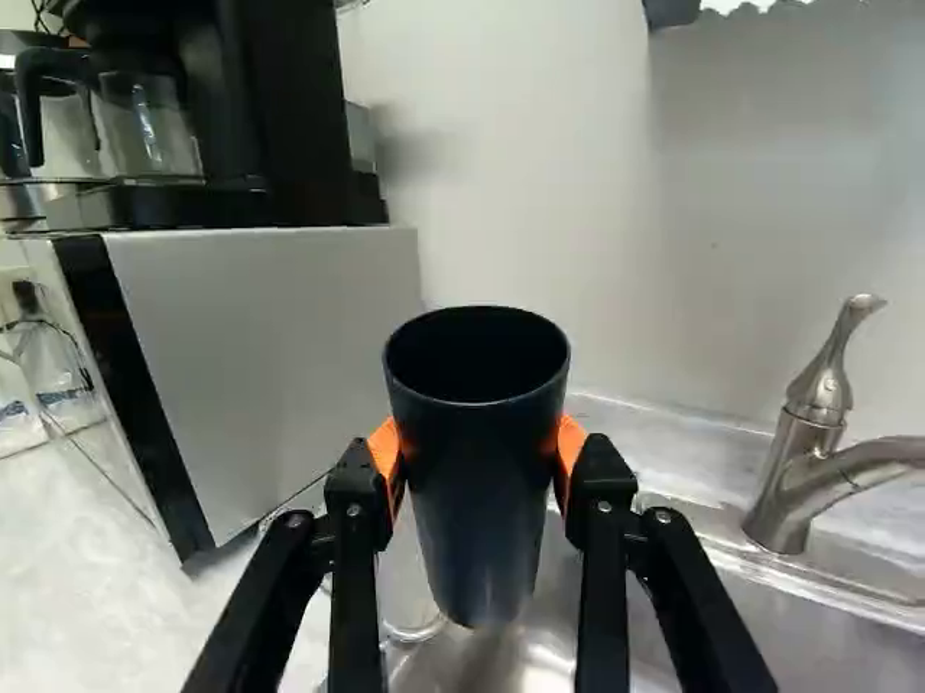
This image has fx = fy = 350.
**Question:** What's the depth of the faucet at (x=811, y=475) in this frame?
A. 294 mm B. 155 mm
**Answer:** A.

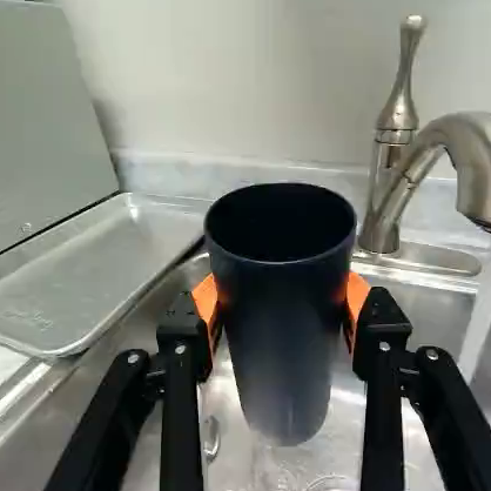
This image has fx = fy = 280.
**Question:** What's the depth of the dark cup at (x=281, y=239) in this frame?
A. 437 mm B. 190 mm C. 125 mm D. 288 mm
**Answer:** B.

